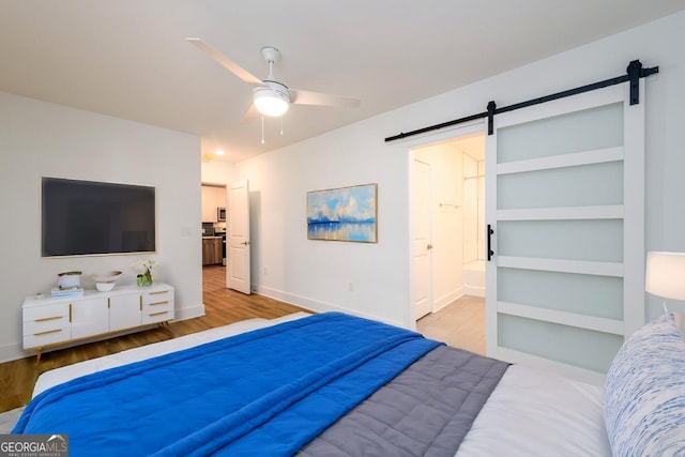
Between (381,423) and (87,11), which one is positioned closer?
(381,423)

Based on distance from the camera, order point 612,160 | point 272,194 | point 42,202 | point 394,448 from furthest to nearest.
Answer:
point 272,194
point 42,202
point 612,160
point 394,448

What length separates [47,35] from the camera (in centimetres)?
205

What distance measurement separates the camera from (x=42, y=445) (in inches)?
34.9

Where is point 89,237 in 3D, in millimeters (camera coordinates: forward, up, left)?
(3383, -100, 2943)

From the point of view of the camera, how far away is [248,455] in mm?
841

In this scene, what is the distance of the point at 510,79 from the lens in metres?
2.57

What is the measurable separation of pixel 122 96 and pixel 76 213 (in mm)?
1434

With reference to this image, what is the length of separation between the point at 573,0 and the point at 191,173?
4.37 m

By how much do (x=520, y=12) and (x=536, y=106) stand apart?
800mm

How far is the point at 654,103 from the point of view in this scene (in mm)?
1983

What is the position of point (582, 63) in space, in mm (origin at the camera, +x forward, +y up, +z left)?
(2238, 1268, -1848)

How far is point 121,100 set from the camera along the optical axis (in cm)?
309

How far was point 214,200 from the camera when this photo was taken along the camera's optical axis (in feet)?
31.1

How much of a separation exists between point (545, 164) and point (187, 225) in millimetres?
4299

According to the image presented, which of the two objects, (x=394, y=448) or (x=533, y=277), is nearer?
(x=394, y=448)

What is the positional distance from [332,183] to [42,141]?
3250mm

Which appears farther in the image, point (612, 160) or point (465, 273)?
point (465, 273)

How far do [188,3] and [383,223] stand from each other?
2654 millimetres

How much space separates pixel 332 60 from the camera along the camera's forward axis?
239 centimetres

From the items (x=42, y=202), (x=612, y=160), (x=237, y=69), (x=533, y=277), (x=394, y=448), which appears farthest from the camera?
(x=42, y=202)

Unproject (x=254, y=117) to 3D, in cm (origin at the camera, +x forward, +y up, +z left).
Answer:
(250, 96, 76)

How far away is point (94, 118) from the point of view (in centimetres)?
343
